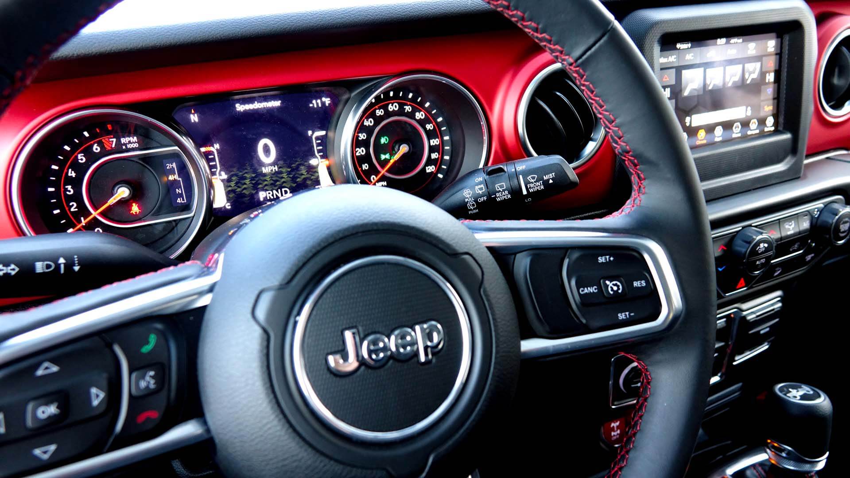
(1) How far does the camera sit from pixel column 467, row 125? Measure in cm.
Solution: Pixel column 467, row 125 sits 73.8 centimeters from the camera.
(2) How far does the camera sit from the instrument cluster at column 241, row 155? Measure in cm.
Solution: The instrument cluster at column 241, row 155 sits 66.9 centimeters from the camera.
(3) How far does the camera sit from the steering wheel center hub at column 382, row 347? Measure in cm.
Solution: The steering wheel center hub at column 382, row 347 sits 45.6 centimeters from the camera.
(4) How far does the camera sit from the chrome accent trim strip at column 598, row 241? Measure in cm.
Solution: The chrome accent trim strip at column 598, row 241 sits 51.8 centimeters from the camera.
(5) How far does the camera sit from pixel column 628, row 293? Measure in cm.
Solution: Pixel column 628, row 293 sits 51.9 centimeters from the camera.
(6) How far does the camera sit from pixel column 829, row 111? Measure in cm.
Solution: Pixel column 829, row 111 sits 87.3 centimeters from the camera.
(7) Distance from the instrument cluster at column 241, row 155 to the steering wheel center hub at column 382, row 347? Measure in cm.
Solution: The 3D distance between the steering wheel center hub at column 382, row 347 and the instrument cluster at column 241, row 155 comes to 26.3 centimeters.
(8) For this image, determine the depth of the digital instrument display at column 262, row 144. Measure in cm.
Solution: Seen from the camera, the digital instrument display at column 262, row 144 lies at a depth of 67.4 centimeters.
